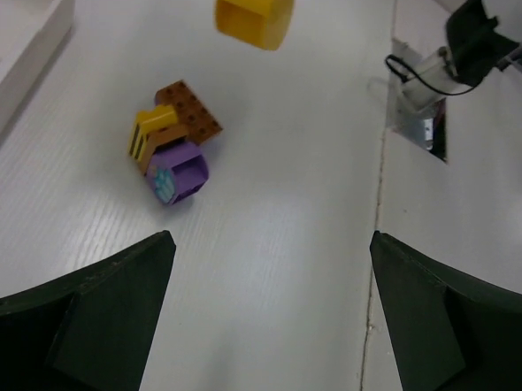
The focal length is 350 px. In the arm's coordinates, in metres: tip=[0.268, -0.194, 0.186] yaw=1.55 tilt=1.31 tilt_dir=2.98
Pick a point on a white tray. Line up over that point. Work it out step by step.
White tray: pixel (34, 39)
Where the gripper would land: (187, 296)
Gap right in the image ≈ -0.143 m
Gap up in the image ≈ 0.170 m
Image right, in the arm's axes = (cos(yaw), sin(yaw)) = (cos(1.55), sin(1.55)) = (0.021, 1.000)
Image up, in the arm's axes = (-sin(yaw), cos(yaw)) = (-1.000, 0.021)
Move = gap right × image right + gap up × image up = -0.143 × (0.021, 1.000) + 0.170 × (-1.000, 0.021) = (-0.173, -0.139) m
New position = tip + move = (0.268, -0.194) + (-0.173, -0.139) = (0.095, -0.333) m
Distance to move = √((-0.173)² + (-0.139)²) = 0.222 m
Lined up already (within 0.02 m)? 0.222 ≥ 0.02, so no
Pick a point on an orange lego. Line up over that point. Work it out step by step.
Orange lego: pixel (175, 95)
Where the gripper would land: (187, 296)
Gap right in the image ≈ -0.036 m
Gap up in the image ≈ 0.179 m
Image right, in the arm's axes = (cos(yaw), sin(yaw)) = (cos(1.55), sin(1.55)) = (0.021, 1.000)
Image up, in the arm's axes = (-sin(yaw), cos(yaw)) = (-1.000, 0.021)
Move = gap right × image right + gap up × image up = -0.036 × (0.021, 1.000) + 0.179 × (-1.000, 0.021) = (-0.180, -0.032) m
New position = tip + move = (0.268, -0.194) + (-0.180, -0.032) = (0.088, -0.226) m
Distance to move = √((-0.180)² + (-0.032)²) = 0.183 m
Lined up already (within 0.02 m)? 0.183 ≥ 0.02, so no
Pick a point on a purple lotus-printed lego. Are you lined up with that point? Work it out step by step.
Purple lotus-printed lego: pixel (178, 170)
Where the gripper would land: (187, 296)
Gap right in the image ≈ -0.027 m
Gap up in the image ≈ 0.090 m
Image right, in the arm's axes = (cos(yaw), sin(yaw)) = (cos(1.55), sin(1.55)) = (0.021, 1.000)
Image up, in the arm's axes = (-sin(yaw), cos(yaw)) = (-1.000, 0.021)
Move = gap right × image right + gap up × image up = -0.027 × (0.021, 1.000) + 0.090 × (-1.000, 0.021) = (-0.091, -0.025) m
New position = tip + move = (0.268, -0.194) + (-0.091, -0.025) = (0.177, -0.219) m
Distance to move = √((-0.091)² + (-0.025)²) = 0.094 m
Lined up (within 0.02 m)? 0.094 ≥ 0.02, so no
